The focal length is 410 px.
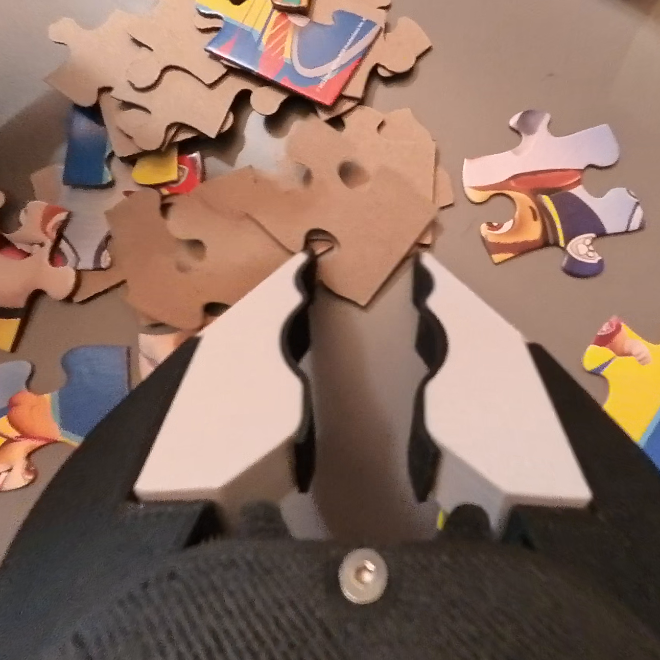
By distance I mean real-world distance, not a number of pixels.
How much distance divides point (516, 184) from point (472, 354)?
0.316ft

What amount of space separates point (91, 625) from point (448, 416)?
5.6cm

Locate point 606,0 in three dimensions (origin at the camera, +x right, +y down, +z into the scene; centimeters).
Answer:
(11.6, -13.8, 14.8)

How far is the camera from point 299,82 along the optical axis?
0.153m

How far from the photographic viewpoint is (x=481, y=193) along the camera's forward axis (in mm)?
150

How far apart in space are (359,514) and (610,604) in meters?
0.108

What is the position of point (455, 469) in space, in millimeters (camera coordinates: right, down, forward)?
(22, 23, 70)

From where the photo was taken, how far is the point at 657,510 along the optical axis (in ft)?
0.195

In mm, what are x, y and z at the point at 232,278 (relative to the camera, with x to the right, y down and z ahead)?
(-36, -21, 161)

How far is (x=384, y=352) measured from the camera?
152 mm

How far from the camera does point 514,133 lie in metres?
0.151

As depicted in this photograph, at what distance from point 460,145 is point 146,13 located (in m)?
0.149

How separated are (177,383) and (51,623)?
0.127 feet

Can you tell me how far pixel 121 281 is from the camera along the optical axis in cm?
16.7

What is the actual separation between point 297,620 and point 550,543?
35 mm

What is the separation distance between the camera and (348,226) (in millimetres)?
155

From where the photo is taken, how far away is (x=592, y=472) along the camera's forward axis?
0.065 metres

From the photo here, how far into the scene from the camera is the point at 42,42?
7.12 inches
